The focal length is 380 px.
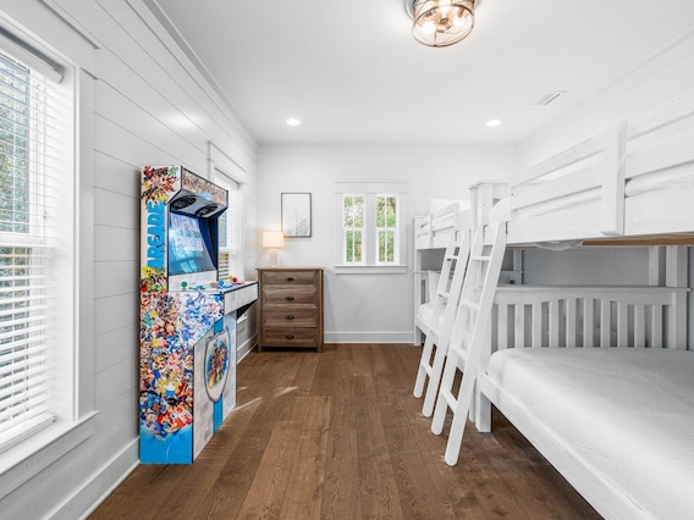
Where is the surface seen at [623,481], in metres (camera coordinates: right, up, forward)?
(0.80, -0.64, 1.08)

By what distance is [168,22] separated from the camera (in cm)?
216

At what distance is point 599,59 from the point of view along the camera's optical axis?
100 inches

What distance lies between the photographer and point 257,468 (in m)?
1.90

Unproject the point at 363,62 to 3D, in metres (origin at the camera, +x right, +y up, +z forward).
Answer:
(0.12, 1.38, 2.62)

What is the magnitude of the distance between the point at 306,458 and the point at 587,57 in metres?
3.09

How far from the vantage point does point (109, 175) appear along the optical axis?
172 centimetres

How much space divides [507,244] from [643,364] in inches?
34.6

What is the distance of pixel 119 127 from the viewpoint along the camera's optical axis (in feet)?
5.88

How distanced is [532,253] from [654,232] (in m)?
3.52

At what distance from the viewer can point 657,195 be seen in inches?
41.7

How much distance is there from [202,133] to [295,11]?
116cm

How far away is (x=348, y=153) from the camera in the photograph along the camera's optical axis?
4.54m

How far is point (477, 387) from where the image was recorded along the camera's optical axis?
228cm

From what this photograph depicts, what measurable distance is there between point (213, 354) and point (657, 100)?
3.30 meters

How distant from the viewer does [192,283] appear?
2.21m

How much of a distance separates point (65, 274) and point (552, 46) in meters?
2.96

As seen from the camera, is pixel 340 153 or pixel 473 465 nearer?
pixel 473 465

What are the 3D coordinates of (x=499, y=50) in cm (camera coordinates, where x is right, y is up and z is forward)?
(99, 137, 244)

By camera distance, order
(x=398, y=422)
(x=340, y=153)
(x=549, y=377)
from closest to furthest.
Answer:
(x=549, y=377), (x=398, y=422), (x=340, y=153)

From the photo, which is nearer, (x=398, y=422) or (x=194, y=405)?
(x=194, y=405)

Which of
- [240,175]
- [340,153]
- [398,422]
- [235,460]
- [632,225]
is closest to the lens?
[632,225]

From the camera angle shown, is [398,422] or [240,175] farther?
[240,175]
